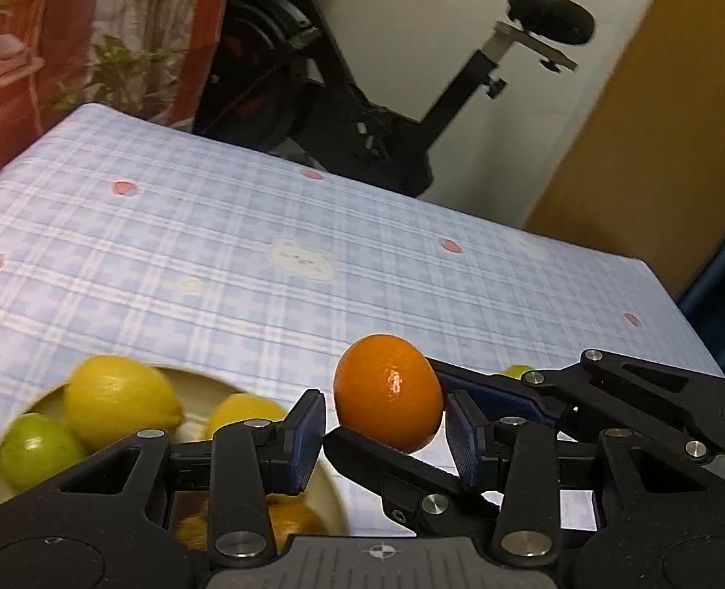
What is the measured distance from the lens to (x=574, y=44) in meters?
0.855

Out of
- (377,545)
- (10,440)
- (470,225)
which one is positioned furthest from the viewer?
(470,225)

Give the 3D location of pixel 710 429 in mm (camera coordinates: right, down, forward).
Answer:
(114, 45, 125)

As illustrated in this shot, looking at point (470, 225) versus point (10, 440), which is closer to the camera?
point (10, 440)

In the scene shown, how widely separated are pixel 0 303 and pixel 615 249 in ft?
2.725

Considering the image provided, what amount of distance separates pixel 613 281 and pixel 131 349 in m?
0.601

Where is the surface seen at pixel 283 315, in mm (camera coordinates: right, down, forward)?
(-60, 16, 363)

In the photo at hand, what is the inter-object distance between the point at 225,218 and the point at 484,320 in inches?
10.17

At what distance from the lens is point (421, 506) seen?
110mm

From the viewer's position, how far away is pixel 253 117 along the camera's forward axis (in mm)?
1225

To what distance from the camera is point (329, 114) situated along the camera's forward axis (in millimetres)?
1154

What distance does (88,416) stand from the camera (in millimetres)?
200

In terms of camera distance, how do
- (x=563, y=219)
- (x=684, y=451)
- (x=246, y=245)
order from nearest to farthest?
(x=684, y=451)
(x=246, y=245)
(x=563, y=219)

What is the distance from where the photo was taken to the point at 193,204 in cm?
42.6

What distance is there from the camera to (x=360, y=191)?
0.553 m

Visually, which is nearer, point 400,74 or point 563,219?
point 563,219

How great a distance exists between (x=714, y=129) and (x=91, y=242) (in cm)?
81.9

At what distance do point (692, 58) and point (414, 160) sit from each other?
70.1 cm

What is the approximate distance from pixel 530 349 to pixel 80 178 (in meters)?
0.458

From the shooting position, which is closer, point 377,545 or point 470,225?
point 377,545

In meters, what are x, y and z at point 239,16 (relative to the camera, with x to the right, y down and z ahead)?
(-0.323, -0.711, 1.072)

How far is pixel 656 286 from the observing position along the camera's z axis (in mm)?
666

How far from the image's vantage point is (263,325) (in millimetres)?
349
